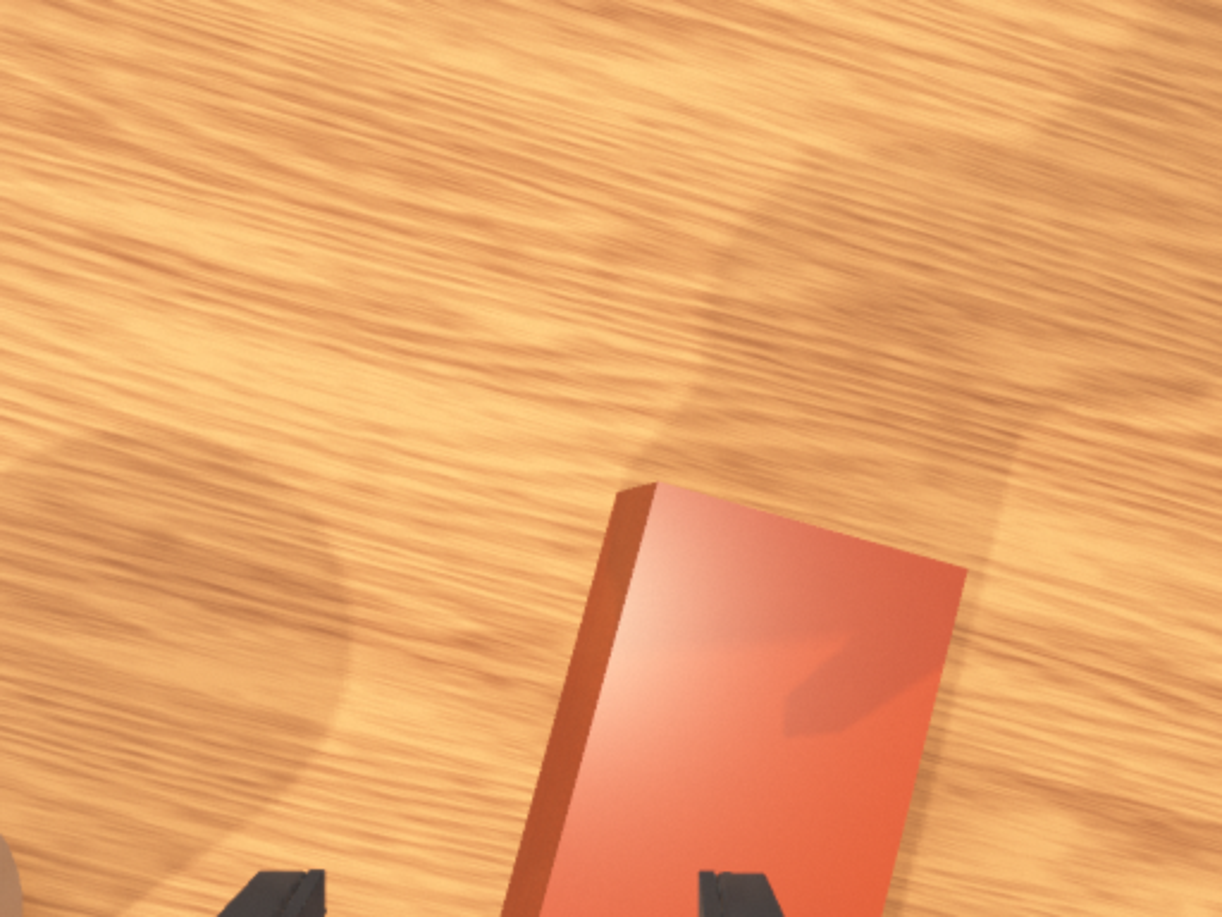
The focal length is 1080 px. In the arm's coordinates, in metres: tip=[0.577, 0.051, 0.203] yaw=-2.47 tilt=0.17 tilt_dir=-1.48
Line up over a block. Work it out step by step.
Block: at (736, 715)
Spot straight below the gripper: (515, 736)
Offset right in the picture ≈ 0.037 m
Offset up in the picture ≈ 0.018 m
Picture right, in the arm's axes = (cos(yaw), sin(yaw)) = (cos(-2.47), sin(-2.47)) = (-0.783, -0.622)
Picture up, in the arm's axes = (-sin(yaw), cos(yaw)) = (0.622, -0.783)
Move = offset right × picture right + offset up × picture up = 0.037 × (-0.783, -0.622) + 0.018 × (0.622, -0.783) = (-0.018, -0.037) m
Goal = tip + move = (0.577, 0.051) + (-0.018, -0.037) = (0.559, 0.014) m
Length of the move = √((-0.018)² + (-0.037)²) = 0.041 m
Already lined up (within 0.02 m)? 0.041 ≥ 0.02, so no
